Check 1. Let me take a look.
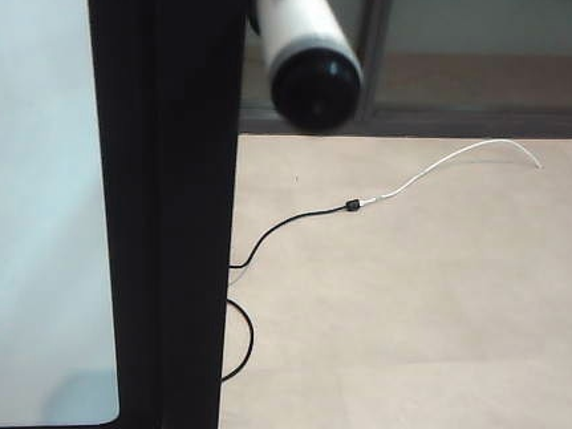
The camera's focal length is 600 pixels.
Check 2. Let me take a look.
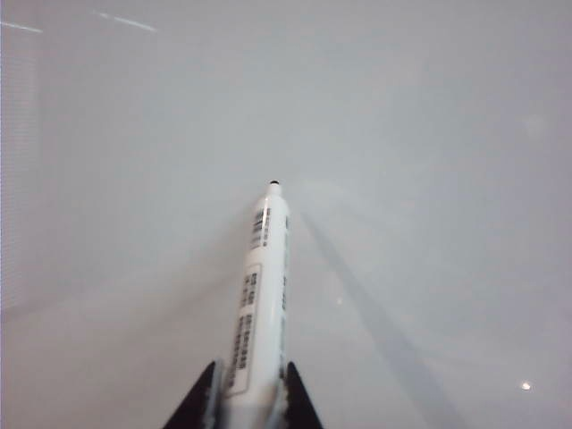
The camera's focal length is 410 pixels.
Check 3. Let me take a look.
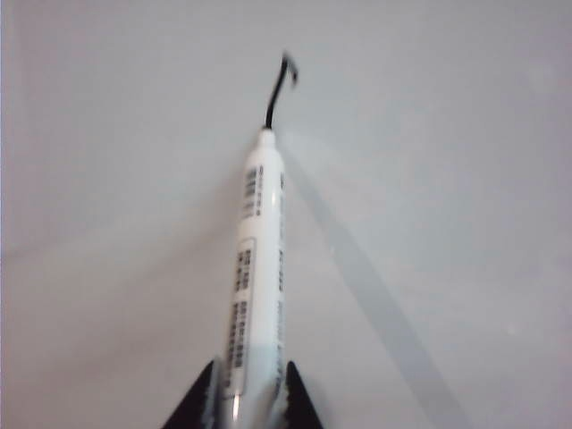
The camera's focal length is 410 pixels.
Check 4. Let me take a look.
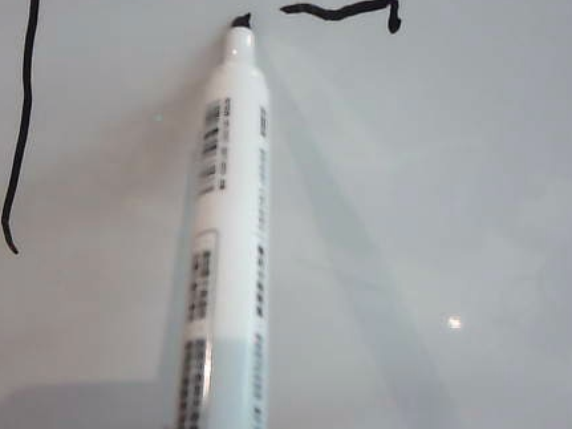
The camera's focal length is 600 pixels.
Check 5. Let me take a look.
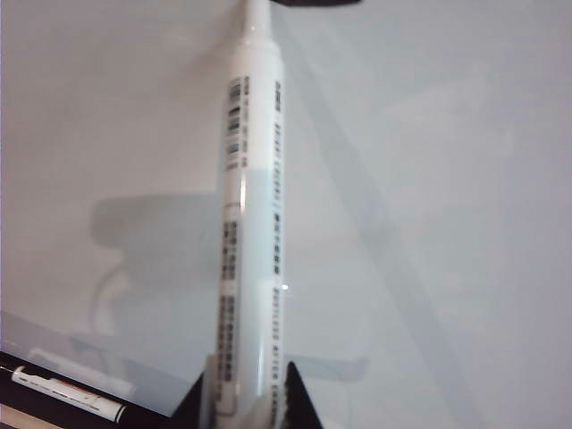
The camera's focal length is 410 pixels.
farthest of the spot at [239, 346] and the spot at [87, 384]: the spot at [87, 384]
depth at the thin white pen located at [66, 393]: 0.36 m
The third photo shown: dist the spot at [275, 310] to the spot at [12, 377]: 0.31 m
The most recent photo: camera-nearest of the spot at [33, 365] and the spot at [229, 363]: the spot at [229, 363]
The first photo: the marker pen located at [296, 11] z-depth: 0.11 m
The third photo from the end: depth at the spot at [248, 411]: 0.08 m
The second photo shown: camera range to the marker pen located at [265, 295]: 0.12 m
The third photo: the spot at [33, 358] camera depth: 0.30 m
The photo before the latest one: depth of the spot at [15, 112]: 0.18 m
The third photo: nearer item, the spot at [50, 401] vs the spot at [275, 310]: the spot at [275, 310]
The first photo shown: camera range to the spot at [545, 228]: 1.60 m
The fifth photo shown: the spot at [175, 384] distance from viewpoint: 0.31 m
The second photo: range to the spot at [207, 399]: 0.08 m
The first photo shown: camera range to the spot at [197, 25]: 0.13 m
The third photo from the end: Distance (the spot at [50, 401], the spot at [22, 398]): 0.04 m
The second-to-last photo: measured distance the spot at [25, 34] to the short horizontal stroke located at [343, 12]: 0.09 m
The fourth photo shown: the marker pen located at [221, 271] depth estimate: 0.11 m
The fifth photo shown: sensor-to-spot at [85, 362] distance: 0.34 m
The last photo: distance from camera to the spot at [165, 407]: 0.35 m
